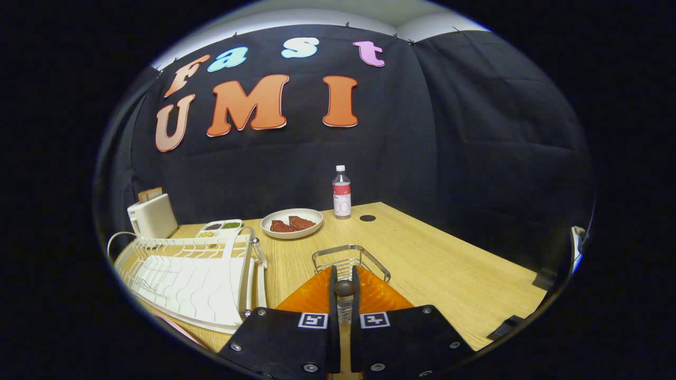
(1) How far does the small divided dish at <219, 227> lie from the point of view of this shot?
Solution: Approx. 45.2 cm.
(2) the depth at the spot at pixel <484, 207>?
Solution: Approx. 60.9 cm.
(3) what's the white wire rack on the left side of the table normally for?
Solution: It looks like a dish rack, which is used for holding washed dishes while they dry.
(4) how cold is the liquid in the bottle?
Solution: Can't tell from a photo.
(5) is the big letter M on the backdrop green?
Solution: No, the letter M is orange.
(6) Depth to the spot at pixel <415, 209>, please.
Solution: Approx. 82.0 cm.
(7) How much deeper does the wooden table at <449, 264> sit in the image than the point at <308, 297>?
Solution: Approx. 17.6 cm.
